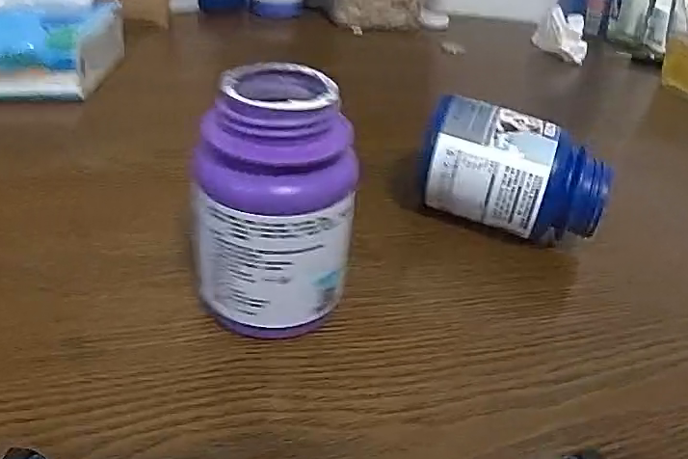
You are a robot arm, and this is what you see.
Query: With the gripper opened to 3 centimeters, will the purple bottle at (272, 166) fit between the fingers?
Result: No.
Query: How long is the purple bottle at (272, 166) in actual size? In cm, please. Number only.
Result: 10.7
Query: Need the closer of the tissue box at (15, 53) and the purple bottle at (272, 166) to the camera.
Result: purple bottle
